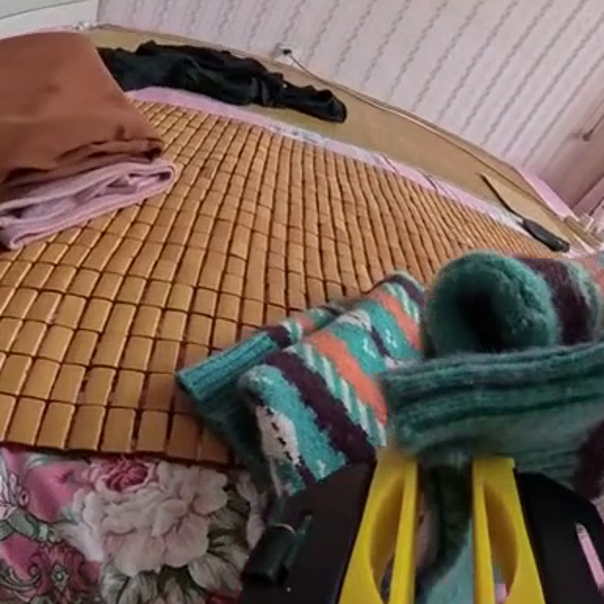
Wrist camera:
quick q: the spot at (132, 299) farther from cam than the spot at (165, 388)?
Yes.

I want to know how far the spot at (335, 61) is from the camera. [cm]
204 cm.

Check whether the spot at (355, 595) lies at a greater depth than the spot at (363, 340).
No.

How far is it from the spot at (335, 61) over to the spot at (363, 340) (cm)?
201 cm.

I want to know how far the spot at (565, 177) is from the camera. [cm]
233 cm.

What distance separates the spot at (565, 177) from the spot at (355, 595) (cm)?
284 cm.

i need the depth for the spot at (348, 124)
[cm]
144 cm.

